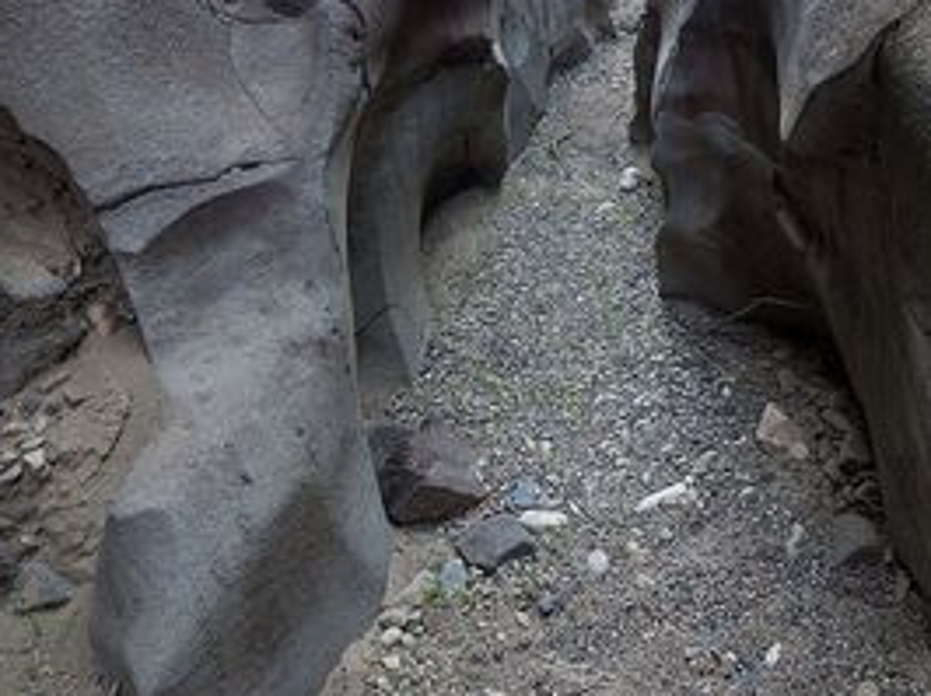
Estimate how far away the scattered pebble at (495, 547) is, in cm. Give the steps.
Edge pixels: (460, 557), (525, 526)
Actual size ≈ 18.8 cm
Size in pixels = √((525 − 460)² + (557 − 526)²) = 72 px
Focal length ≈ 890 px
Depth = focal length × actual size ÷ size in pixels = 890 × 18.8 ÷ 72 = 232.4 cm
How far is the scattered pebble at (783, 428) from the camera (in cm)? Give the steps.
Edge pixels: (759, 416), (810, 456)
Actual size ≈ 19.5 cm
Size in pixels = √((810 − 759)² + (456 − 416)²) = 65 px
Depth = focal length × actual size ÷ size in pixels = 890 × 19.5 ÷ 65 = 267.0 cm
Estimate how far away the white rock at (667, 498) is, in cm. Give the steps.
Edge pixels: (634, 507), (693, 492)
Actual size ≈ 17.1 cm
Size in pixels = √((693 − 634)² + (507 − 492)²) = 61 px
Depth = focal length × actual size ÷ size in pixels = 890 × 17.1 ÷ 61 = 249.5 cm
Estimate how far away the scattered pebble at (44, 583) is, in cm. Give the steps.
Edge pixels: (15, 586), (76, 586)
Actual size ≈ 13.2 cm
Size in pixels = 76 − 15 = 61 px
Depth = focal length × actual size ÷ size in pixels = 890 × 13.2 ÷ 61 = 192.6 cm
